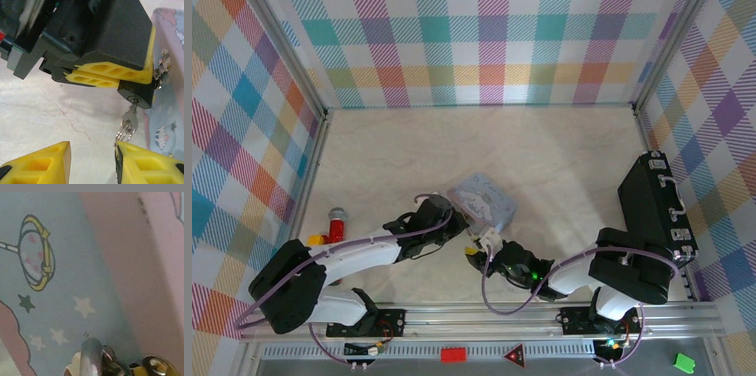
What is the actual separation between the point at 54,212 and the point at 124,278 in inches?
0.98

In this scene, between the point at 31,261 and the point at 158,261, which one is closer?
the point at 158,261

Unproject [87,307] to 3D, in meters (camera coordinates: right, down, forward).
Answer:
(-0.001, 0.007, 0.100)

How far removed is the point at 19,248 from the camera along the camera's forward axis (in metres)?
0.106

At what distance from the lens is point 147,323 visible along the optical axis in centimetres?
9.0

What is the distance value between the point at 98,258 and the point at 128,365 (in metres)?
0.032

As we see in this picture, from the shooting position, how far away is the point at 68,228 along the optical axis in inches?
3.61

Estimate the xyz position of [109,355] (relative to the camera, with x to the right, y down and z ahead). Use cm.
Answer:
(0.5, 2.0, 9.7)

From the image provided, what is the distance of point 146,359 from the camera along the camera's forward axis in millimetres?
95

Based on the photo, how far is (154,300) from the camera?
8.7 centimetres

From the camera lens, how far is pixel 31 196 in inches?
3.69

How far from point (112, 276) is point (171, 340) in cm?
2.2

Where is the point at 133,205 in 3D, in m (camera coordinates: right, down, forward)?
(0.009, -0.017, 0.079)

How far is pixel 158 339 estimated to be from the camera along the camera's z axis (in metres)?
0.091

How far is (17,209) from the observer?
3.89 inches

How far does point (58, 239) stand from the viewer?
0.095 metres
